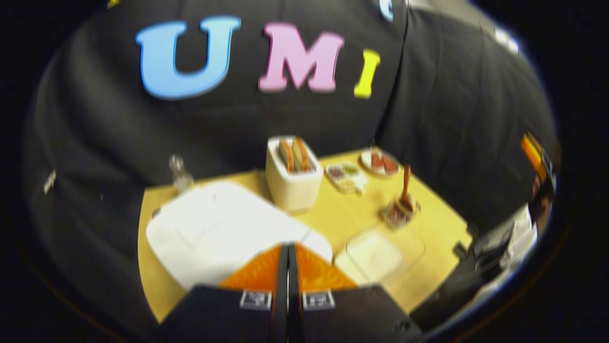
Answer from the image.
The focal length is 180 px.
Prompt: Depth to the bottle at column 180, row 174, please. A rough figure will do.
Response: 389 millimeters

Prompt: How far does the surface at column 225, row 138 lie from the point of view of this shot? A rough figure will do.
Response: 590 millimeters

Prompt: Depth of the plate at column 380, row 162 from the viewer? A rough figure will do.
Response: 885 millimeters

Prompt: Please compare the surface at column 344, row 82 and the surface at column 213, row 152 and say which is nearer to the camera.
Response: The surface at column 213, row 152

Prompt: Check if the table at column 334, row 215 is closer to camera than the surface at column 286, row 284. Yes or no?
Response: No

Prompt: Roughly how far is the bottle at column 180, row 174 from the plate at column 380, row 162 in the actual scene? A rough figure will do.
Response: 875 millimeters

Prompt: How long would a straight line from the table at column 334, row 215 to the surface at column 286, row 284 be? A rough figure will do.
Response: 508 millimeters

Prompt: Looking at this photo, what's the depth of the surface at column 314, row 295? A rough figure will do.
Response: 65 millimeters

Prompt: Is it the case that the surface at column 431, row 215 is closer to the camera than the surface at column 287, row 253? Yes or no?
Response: No

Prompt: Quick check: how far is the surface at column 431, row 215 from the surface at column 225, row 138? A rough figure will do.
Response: 922 millimeters

